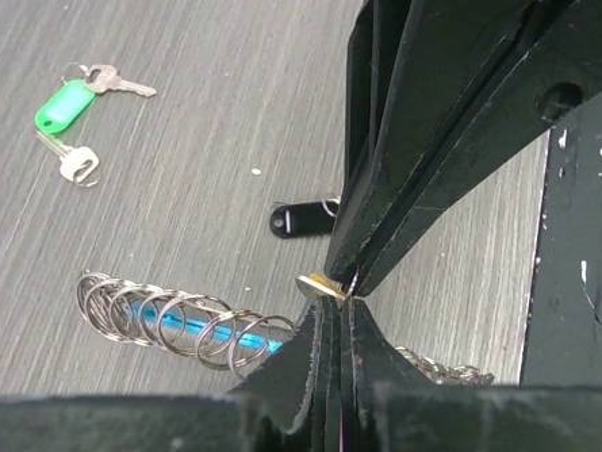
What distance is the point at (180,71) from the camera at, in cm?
About 39.5 centimeters.

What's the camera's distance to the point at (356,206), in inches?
Roughly 5.6 inches from the viewpoint.

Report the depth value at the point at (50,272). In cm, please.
Around 34.7 centimeters.

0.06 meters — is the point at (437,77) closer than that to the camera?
no

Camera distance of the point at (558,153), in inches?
Its depth is about 13.8 inches.

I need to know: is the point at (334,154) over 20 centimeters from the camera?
yes

